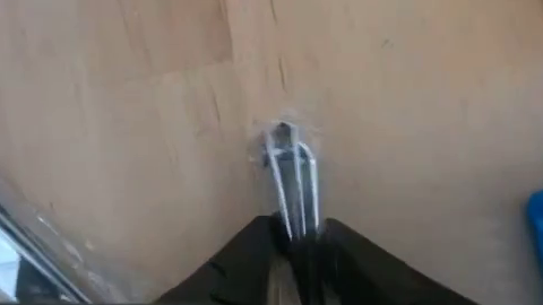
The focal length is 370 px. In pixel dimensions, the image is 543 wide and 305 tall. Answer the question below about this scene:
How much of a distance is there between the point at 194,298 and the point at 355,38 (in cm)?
9.8

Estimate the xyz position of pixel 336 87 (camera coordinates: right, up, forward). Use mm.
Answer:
(21, 21, 119)

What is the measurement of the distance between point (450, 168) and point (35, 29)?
0.456ft

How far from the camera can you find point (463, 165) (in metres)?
0.117

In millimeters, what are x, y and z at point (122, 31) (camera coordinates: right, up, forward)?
(-48, 39, 118)

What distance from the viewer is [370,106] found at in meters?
0.119

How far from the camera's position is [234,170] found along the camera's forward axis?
4.41 inches

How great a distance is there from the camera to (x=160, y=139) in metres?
0.112

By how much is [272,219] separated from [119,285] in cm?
4.8

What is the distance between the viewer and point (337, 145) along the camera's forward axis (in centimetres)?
11.6

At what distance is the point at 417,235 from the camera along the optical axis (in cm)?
11.2

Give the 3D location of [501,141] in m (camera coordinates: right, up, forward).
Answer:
(0.075, 0.003, 0.120)

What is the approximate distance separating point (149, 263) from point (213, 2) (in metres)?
0.085

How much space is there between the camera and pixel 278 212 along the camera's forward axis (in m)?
0.106

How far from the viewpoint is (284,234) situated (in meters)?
0.103

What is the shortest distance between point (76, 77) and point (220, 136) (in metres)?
0.049

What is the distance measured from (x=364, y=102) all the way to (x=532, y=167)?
0.058m

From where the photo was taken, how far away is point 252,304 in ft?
0.220
